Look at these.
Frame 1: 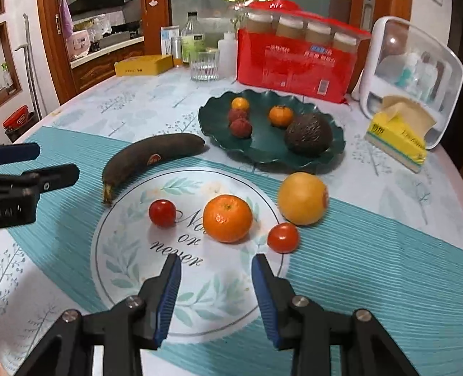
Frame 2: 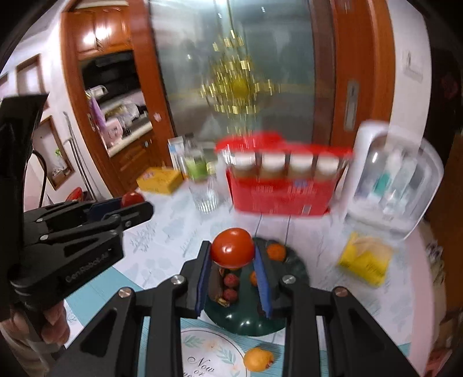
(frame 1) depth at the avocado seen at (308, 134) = 0.274 metres
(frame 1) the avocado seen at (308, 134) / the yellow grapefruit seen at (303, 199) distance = 0.116 metres
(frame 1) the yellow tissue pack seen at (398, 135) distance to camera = 0.318 metres
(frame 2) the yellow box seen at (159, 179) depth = 0.643 metres
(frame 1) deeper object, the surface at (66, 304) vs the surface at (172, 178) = the surface at (172, 178)
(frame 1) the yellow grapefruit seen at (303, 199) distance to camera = 0.198 metres
